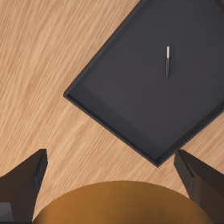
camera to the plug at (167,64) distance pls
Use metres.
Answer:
0.380
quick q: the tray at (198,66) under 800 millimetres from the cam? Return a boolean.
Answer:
true
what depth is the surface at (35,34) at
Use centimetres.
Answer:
35.3
